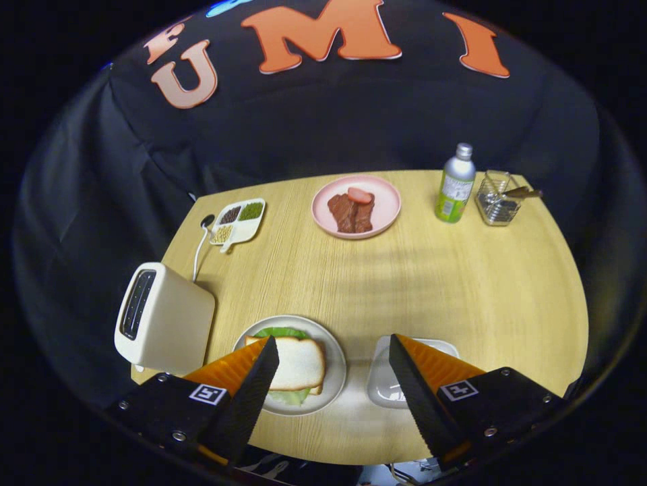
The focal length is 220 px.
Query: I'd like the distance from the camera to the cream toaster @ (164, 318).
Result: 271 millimeters
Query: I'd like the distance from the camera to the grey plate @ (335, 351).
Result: 301 millimeters
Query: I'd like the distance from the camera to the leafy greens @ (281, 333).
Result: 335 millimeters
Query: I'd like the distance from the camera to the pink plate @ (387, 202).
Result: 493 millimeters
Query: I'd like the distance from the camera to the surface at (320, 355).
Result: 280 millimeters
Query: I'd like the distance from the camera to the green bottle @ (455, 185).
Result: 327 millimeters
